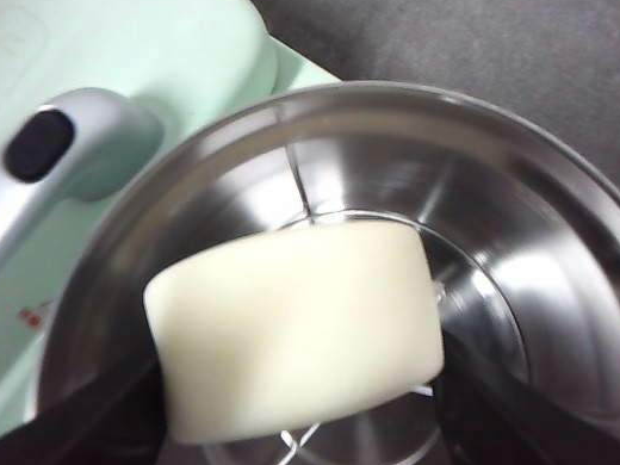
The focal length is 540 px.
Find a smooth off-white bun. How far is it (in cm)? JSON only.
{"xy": [298, 347], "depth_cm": 10.6}
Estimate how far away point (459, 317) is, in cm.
16.1
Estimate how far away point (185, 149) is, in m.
0.132
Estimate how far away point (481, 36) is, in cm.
28.2
